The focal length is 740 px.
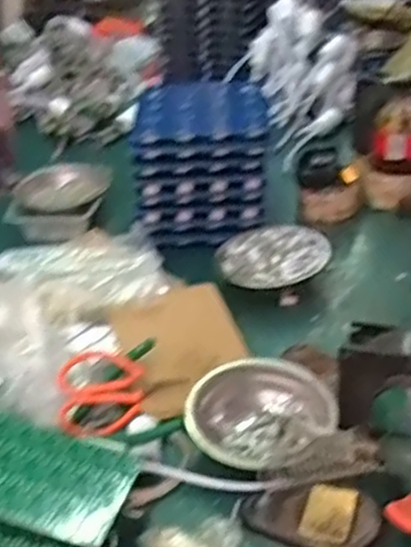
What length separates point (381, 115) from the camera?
1018 mm

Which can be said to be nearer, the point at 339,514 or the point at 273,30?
the point at 339,514

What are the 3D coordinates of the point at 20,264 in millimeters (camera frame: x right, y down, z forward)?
(-193, -8, 792)

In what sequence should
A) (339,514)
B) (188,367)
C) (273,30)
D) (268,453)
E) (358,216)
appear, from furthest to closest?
1. (273,30)
2. (358,216)
3. (188,367)
4. (268,453)
5. (339,514)

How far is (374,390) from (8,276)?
40.5 cm

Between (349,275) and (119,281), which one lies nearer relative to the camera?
(119,281)

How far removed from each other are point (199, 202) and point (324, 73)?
52.6 cm

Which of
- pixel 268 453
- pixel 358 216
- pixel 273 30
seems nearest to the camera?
pixel 268 453

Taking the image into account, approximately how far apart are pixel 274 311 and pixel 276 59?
26.94 inches

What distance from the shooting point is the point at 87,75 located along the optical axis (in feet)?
4.703

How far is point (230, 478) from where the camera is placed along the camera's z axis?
623 millimetres

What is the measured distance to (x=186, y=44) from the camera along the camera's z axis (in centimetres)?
152.7

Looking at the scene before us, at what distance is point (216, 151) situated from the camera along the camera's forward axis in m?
0.927

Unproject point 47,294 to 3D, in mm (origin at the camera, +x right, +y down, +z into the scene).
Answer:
(-166, 24, 797)

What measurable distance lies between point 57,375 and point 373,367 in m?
0.299

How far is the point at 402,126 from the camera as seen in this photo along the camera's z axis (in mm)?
1017

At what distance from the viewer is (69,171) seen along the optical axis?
113.6 centimetres

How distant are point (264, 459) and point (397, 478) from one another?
0.395ft

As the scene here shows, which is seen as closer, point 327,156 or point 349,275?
point 349,275

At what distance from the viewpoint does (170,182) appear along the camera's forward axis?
3.129 ft

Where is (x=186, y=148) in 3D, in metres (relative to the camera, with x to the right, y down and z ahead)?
(-0.022, -0.149, 0.929)

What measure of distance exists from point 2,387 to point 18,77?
0.949 meters

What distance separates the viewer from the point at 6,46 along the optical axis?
6.721 ft
